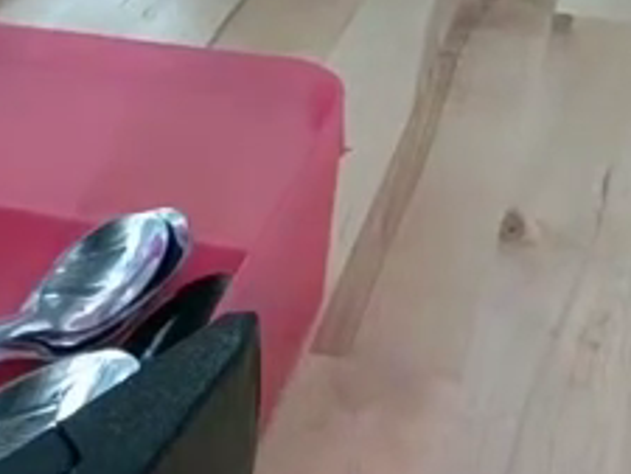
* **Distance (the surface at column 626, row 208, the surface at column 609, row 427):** 9.2cm.
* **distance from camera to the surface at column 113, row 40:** 26.3cm.
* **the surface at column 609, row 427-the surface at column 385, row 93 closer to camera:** The surface at column 609, row 427.
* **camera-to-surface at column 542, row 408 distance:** 23.8cm.
